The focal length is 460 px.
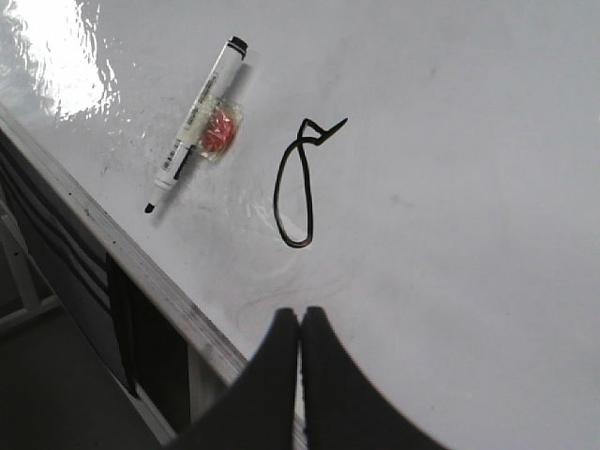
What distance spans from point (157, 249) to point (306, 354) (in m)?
0.267

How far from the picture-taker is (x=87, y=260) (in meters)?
0.557

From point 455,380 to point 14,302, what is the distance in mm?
1300

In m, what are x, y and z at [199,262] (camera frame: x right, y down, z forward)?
(-0.072, 0.032, 0.317)

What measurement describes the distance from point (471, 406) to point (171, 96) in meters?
0.305

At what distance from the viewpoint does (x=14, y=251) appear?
110.4 centimetres

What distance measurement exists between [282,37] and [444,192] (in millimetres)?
168

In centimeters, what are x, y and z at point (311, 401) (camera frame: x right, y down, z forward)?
(0.1, 3.1, 7.8)

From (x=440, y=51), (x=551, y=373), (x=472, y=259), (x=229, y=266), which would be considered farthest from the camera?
(x=229, y=266)

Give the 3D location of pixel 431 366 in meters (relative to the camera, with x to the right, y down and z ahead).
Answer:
(0.064, 0.076, 0.231)

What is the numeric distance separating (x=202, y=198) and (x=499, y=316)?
0.207 m

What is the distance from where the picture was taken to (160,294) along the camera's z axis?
0.320m

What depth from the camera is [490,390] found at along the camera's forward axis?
0.217 m

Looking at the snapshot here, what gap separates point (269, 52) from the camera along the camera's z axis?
333mm

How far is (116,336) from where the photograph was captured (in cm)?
59.6

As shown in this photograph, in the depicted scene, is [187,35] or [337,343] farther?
[187,35]

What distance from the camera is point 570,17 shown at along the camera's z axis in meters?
0.240

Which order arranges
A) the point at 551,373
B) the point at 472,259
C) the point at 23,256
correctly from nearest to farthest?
the point at 551,373
the point at 472,259
the point at 23,256

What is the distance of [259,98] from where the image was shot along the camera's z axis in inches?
12.92

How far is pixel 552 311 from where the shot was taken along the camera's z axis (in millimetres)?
212

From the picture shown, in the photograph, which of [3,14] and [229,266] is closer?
[229,266]

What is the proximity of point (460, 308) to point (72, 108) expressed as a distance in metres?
0.385

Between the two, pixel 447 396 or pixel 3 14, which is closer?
pixel 447 396
